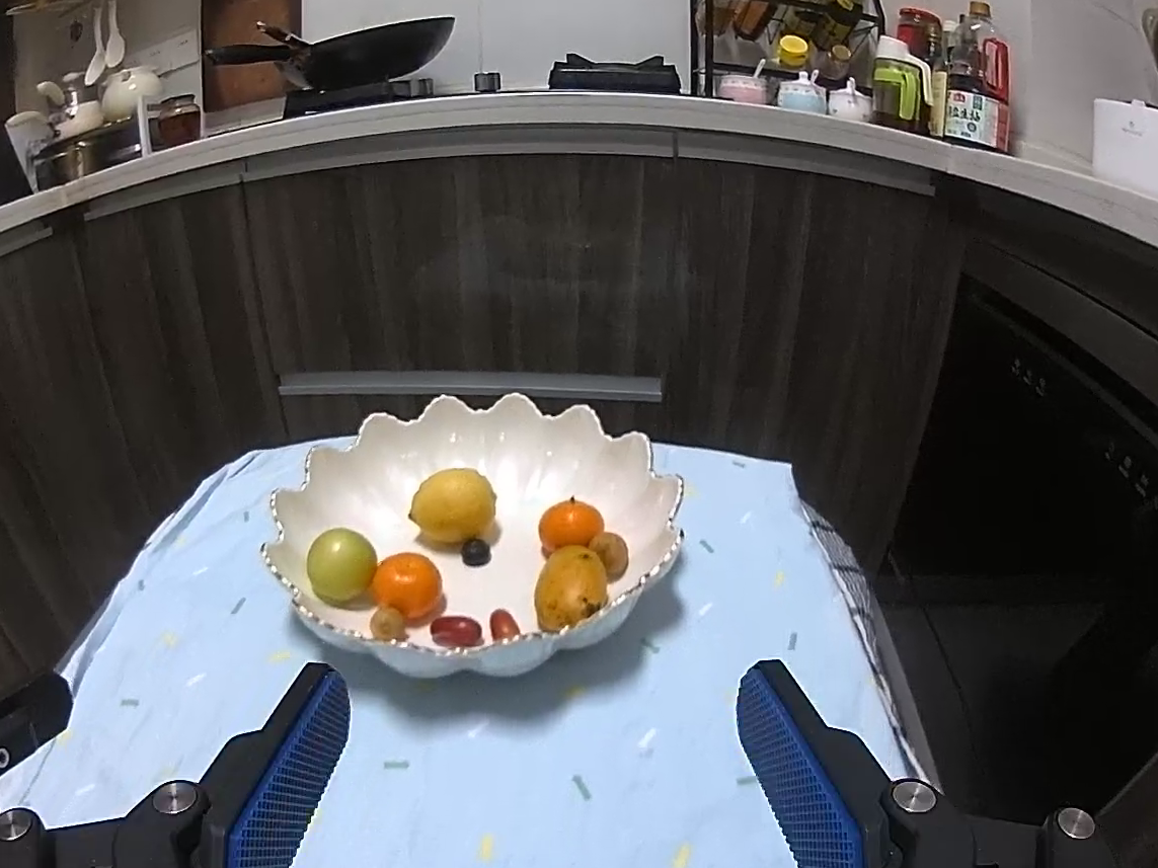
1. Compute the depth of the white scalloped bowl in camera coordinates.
52.3 centimetres
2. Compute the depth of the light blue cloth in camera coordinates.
29.0 centimetres
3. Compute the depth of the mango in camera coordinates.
37.0 centimetres
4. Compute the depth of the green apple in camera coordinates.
38.3 centimetres
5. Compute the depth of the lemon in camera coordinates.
43.7 centimetres
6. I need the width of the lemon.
6.1 centimetres
